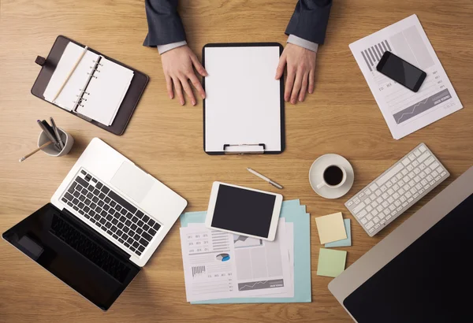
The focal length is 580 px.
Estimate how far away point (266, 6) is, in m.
1.662
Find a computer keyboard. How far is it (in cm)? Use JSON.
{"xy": [396, 189], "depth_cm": 161.3}
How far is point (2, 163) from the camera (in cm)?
168.2
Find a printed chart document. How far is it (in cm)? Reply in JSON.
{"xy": [394, 94], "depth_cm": 164.0}
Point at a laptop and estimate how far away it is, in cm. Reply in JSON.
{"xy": [98, 224], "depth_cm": 164.7}
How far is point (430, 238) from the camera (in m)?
1.317
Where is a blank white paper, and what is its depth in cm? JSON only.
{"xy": [242, 98], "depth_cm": 164.1}
